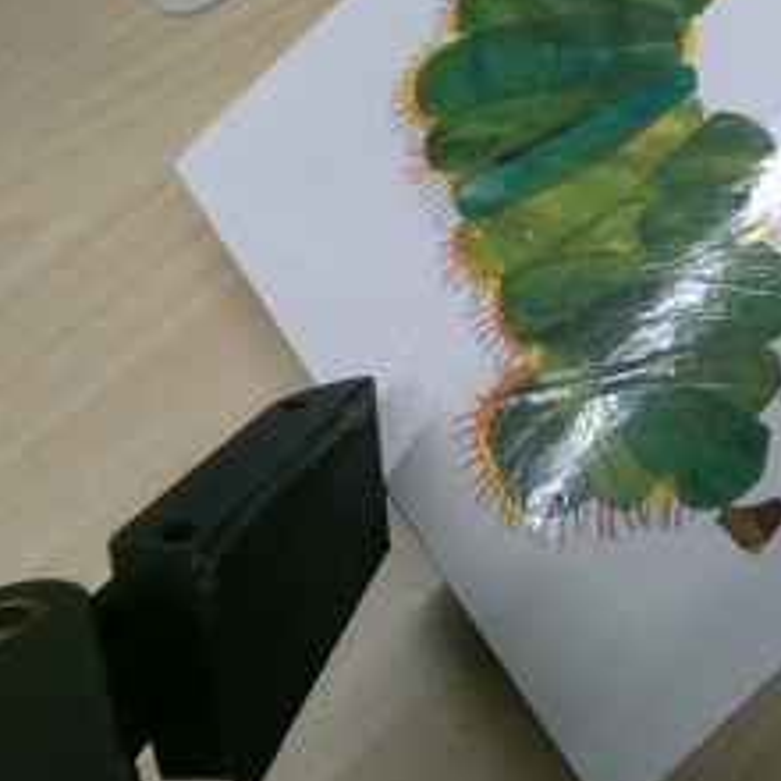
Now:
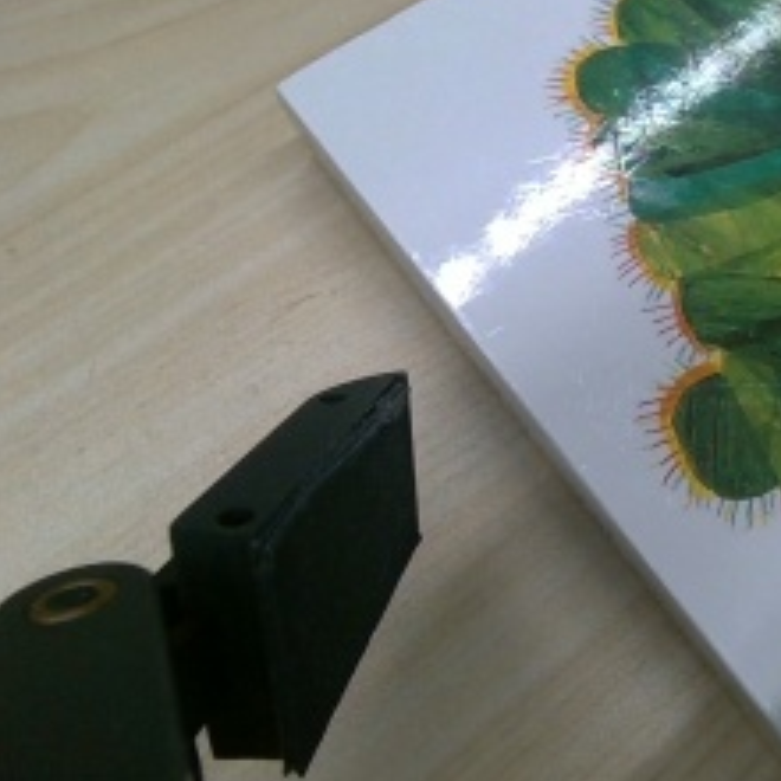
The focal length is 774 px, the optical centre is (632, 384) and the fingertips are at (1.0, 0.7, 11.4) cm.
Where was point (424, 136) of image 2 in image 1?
[287, 186]
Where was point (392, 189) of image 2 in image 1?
[256, 242]
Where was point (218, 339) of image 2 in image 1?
[121, 408]
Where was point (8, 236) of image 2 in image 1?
out of view
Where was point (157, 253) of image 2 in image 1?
[80, 336]
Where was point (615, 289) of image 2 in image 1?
[438, 299]
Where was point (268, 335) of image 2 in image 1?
[164, 399]
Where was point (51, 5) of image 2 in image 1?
[21, 134]
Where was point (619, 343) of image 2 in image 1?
[437, 358]
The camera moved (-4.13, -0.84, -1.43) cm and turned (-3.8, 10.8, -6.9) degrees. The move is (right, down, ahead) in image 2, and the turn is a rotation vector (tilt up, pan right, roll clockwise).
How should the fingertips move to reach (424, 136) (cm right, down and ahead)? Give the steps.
Match in image 1: (287, 186)
Lens distortion: small
Corrected for the turn = (287, 186) rotated by (3.8, -10.8, 6.9) degrees = (118, 49)
Disparity in x = 118 - 424 = -306 px
Pixels from centre = 118 - 632 = -514 px
Depth = (focal length · move right - pixels from centre · move ahead) / disparity = (774 · (-4.13) - (-514) · (-1.43)) / (-306) = (-3196.62 - 735.02) / (-306) = -3931.64 / (-306) = 12.8 cm
Right of the camera = (x - centre x) · depth / focal length = (424 - 632) · 12.8 / 774 = -3.4 cm
Down from the camera = (y - centre y) · depth / focal length = (136 - 384) · 12.8 / 774 = -4.1 cm
From the fingertips = (right, down, depth) - fingertips = (-3.4, -4.1, 12.8) - (1.0, 0.7, 11.4) = (-4.4, -4.8, 1.4) cm
If I closed now, would that point be between the fingertips? no
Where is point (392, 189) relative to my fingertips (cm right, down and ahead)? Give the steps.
Match in image 1: (256, 242)
Lens distortion: small
Corrected for the turn = (256, 242) rotated by (3.8, -10.8, 6.9) degrees = (73, 107)
Disparity in x = 73 - 392 = -319 px
Pixels from centre = 73 - 632 = -559 px
Depth = (focal length · move right - pixels from centre · move ahead) / disparity = (774 · (-4.13) - (-559) · (-1.43)) / (-319) = (-3196.62 - 799.37) / (-319) = -3995.99 / (-319) = 12.5 cm
Right of the camera = (x - centre x) · depth / focal length = (392 - 632) · 12.5 / 774 = -3.9 cm
Down from the camera = (y - centre y) · depth / focal length = (189 - 384) · 12.5 / 774 = -3.1 cm
From the fingertips = (right, down, depth) - fingertips = (-3.9, -3.1, 12.5) - (1.0, 0.7, 11.4) = (-4.9, -3.8, 1.1) cm
If I closed now, would that point be between the fingertips? no
